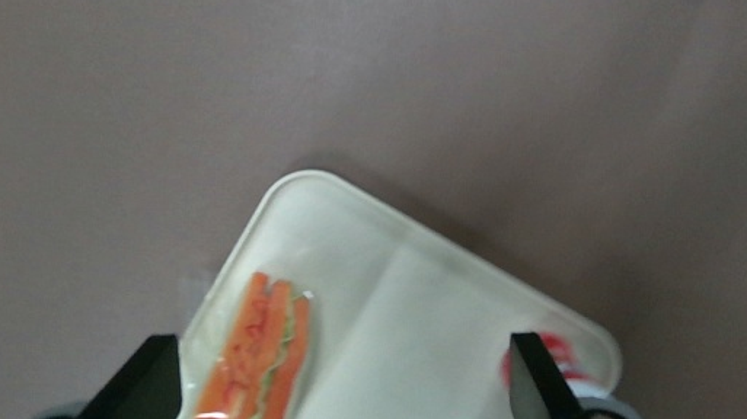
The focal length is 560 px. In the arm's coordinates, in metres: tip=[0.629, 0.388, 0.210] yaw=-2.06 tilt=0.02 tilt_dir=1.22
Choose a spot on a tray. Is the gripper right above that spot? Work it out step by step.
Tray: pixel (402, 410)
Going straight down, the gripper lands at: (379, 184)
Offset right in the image ≈ 0.013 m
Offset up in the image ≈ -0.161 m
Image right, in the arm's axes = (cos(yaw), sin(yaw)) = (cos(-2.06), sin(-2.06)) = (-0.470, -0.883)
Image up, in the arm's axes = (-sin(yaw), cos(yaw)) = (0.883, -0.470)
Move = offset right × image right + offset up × image up = 0.013 × (-0.470, -0.883) + (-0.161) × (0.883, -0.470) = (-0.148, 0.064) m
Goal = tip + move = (0.629, 0.388) + (-0.148, 0.064) = (0.481, 0.452) m
Distance to move = √((-0.148)² + 0.064²) = 0.161 m
Lined up (within 0.02 m)? 0.161 ≥ 0.02, so no
